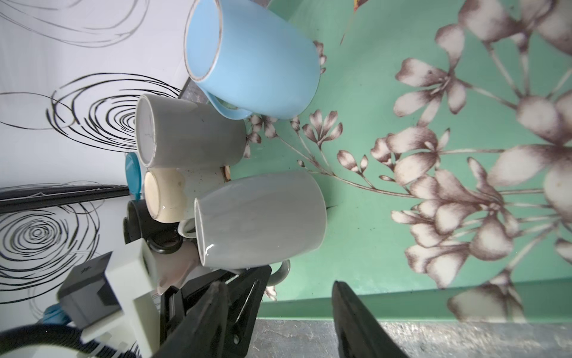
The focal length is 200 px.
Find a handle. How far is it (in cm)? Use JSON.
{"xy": [237, 115], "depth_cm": 20.9}
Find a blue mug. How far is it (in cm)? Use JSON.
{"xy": [251, 60], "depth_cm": 14.1}
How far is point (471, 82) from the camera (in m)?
0.13
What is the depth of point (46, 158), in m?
0.53
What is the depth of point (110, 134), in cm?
52.4
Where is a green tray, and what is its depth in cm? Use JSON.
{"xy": [489, 270], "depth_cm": 13.3}
